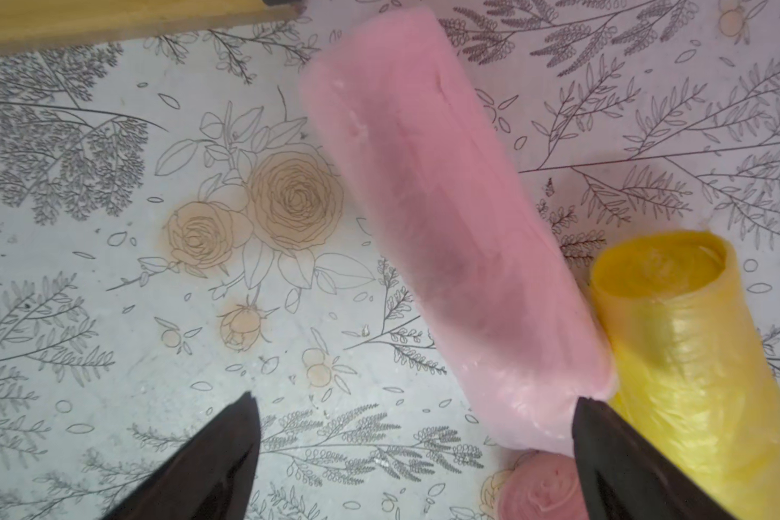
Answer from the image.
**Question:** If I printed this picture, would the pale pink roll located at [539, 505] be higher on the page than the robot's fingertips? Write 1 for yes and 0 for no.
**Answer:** 0

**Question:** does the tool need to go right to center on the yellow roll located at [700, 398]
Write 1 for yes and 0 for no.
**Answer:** 1

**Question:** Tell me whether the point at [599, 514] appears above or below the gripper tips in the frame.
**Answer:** below

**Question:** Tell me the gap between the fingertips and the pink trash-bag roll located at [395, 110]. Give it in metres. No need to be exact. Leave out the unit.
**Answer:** 0.08

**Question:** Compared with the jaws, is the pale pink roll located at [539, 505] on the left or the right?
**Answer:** right

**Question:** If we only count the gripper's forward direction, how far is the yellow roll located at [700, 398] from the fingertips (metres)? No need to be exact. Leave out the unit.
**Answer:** 0.02

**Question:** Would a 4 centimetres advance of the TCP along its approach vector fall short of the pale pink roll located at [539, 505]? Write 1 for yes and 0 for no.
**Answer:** 0

